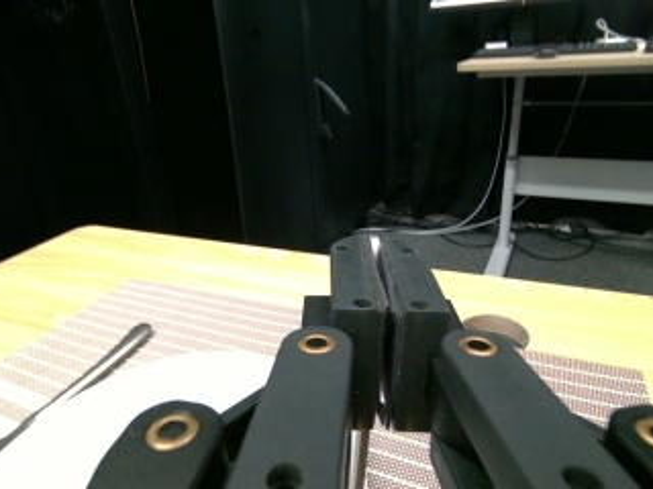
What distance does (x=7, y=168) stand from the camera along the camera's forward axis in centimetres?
114.2

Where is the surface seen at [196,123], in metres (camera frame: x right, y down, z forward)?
(-0.399, -0.375, 1.372)

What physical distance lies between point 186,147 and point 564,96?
4.301ft

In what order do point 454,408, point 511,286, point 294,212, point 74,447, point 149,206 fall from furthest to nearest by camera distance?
point 294,212, point 149,206, point 511,286, point 74,447, point 454,408

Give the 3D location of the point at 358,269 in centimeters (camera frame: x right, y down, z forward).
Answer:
(0.7, 0.5, 9.1)

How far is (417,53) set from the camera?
1.783m

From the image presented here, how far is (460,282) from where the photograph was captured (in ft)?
1.299

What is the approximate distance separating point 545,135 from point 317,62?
88.9cm

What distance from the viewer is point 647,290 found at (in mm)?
1371

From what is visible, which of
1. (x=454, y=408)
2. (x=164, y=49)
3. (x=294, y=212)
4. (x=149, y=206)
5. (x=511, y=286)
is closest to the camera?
(x=454, y=408)

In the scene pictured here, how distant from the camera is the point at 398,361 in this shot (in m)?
0.079

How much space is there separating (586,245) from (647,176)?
14.02 inches

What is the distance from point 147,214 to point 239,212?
30.4cm

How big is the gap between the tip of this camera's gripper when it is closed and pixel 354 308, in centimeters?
3.5

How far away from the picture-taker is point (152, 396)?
0.287 m

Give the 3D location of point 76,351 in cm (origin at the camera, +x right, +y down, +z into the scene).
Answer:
(-20.0, 8.6, 35.6)

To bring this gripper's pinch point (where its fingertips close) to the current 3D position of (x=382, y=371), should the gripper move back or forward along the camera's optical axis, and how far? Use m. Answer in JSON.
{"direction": "back", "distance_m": 0.028}

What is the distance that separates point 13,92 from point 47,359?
1083 millimetres

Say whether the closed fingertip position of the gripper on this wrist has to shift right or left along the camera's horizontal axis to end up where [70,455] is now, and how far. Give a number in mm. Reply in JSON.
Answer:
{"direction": "left", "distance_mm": 156}

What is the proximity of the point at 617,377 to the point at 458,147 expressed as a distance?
5.509 feet

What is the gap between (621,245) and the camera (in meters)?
1.641

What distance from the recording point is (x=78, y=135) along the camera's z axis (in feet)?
4.251

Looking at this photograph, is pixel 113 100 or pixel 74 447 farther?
pixel 113 100

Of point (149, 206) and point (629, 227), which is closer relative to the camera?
point (149, 206)

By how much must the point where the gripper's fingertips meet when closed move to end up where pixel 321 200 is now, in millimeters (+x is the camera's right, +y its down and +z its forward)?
(-28, -162, 1460)

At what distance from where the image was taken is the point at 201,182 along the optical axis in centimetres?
146.4
